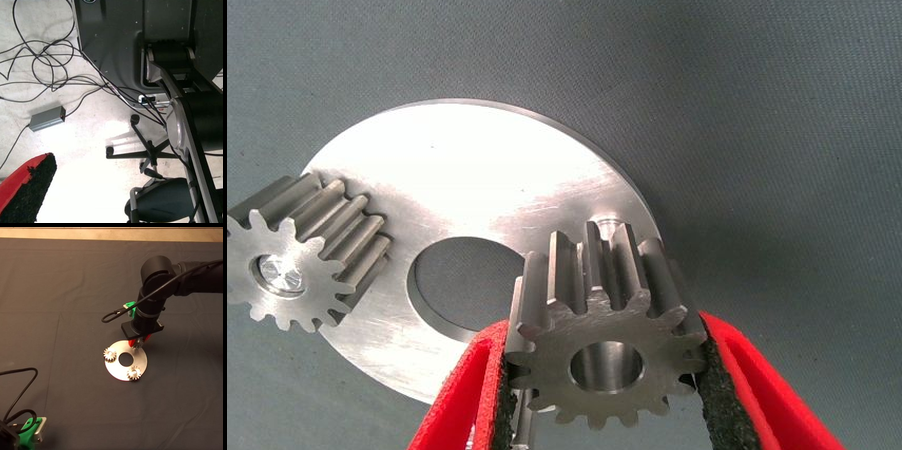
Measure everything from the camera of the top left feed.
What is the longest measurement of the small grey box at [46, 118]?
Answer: about 22.5 centimetres
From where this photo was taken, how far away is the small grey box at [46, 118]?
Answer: about 129.3 centimetres
